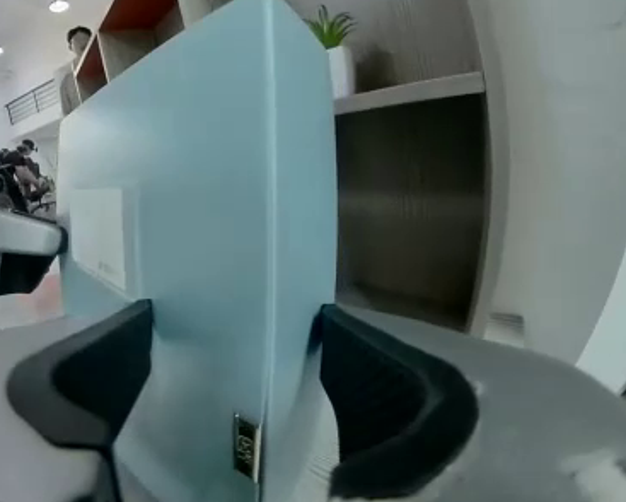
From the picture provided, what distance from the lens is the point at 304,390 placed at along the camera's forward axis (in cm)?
9.9

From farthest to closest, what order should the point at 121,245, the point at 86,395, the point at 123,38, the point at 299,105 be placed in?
the point at 123,38
the point at 121,245
the point at 299,105
the point at 86,395

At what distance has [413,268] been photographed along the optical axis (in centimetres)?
35.9

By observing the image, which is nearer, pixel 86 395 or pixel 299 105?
pixel 86 395

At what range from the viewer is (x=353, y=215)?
0.364 metres

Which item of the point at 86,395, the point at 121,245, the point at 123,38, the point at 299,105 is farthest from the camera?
the point at 123,38

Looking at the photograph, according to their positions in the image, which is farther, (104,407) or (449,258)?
(449,258)

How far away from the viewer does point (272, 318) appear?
0.074 metres

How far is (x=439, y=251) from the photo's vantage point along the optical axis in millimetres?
330

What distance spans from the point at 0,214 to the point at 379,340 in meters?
0.238

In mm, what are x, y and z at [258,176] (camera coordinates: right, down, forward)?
(-14, -19, 65)

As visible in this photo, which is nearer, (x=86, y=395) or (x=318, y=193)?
(x=86, y=395)

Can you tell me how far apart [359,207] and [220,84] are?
0.303 meters

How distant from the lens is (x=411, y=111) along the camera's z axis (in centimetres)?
25.9

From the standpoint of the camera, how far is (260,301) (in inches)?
2.87

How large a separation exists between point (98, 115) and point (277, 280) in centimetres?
12.0

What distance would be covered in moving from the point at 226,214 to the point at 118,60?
0.538 meters

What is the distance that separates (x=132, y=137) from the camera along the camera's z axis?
3.15 inches

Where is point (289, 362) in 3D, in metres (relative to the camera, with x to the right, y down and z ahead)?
(-0.006, 0.036, 0.085)

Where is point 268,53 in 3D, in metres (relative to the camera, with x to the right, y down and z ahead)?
(-0.009, -0.054, 0.057)

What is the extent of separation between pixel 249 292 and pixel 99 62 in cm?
74.7

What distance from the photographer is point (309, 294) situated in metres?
0.091
